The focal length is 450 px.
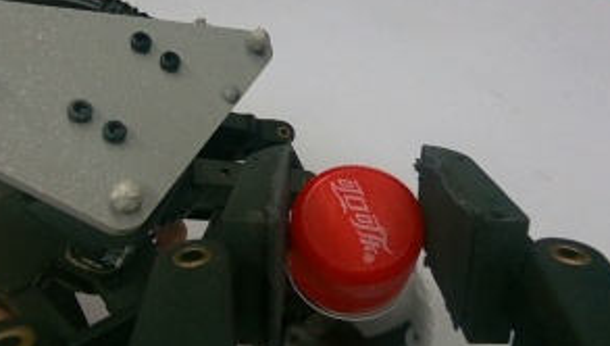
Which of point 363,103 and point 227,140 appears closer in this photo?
point 227,140

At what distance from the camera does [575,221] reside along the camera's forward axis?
0.273 m

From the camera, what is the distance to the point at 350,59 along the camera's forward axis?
365 mm

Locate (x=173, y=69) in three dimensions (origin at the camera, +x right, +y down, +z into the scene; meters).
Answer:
(-0.029, -0.023, 0.099)

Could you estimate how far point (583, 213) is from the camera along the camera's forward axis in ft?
0.905

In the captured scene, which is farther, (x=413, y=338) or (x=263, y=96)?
(x=263, y=96)

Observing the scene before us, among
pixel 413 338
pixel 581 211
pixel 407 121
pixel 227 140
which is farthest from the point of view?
pixel 407 121

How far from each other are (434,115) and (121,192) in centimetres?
27.7

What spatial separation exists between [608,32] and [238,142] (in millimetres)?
358

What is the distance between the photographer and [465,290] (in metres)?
0.081

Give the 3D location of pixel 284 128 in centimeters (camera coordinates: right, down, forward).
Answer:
(-0.8, -1.8, 18.1)

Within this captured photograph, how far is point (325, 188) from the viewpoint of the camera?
0.326ft

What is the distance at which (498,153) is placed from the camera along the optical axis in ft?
1.001

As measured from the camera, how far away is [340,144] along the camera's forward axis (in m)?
0.316

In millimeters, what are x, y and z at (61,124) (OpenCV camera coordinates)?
(-47, -9, 87)

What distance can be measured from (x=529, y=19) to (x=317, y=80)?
197 mm

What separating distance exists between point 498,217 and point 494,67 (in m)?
0.313

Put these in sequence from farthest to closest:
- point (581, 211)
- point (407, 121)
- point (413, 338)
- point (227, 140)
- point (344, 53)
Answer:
point (344, 53)
point (407, 121)
point (581, 211)
point (227, 140)
point (413, 338)

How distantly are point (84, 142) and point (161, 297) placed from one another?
42 mm

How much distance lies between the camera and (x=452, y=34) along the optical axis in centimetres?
37.6

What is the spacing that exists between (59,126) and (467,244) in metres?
0.079

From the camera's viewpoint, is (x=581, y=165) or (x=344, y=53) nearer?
(x=581, y=165)

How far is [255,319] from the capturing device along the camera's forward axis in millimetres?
78
